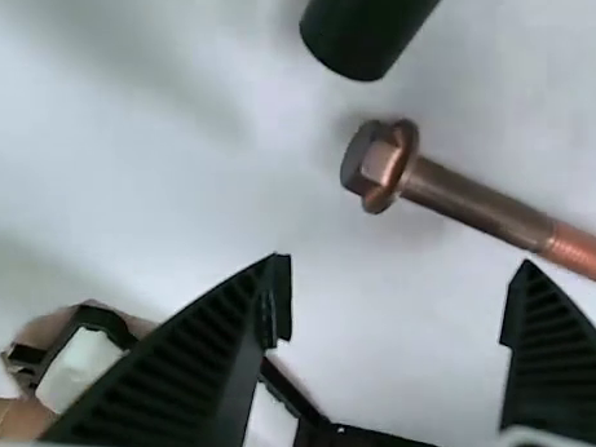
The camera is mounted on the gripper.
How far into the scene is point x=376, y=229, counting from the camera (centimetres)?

Around 15.4 centimetres.

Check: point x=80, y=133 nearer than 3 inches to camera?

No.

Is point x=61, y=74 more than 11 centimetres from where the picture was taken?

Yes.

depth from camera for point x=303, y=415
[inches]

Around 9.2 inches.

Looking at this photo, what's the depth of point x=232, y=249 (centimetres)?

Around 17.4 centimetres.

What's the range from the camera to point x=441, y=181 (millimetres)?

Around 123 millimetres.

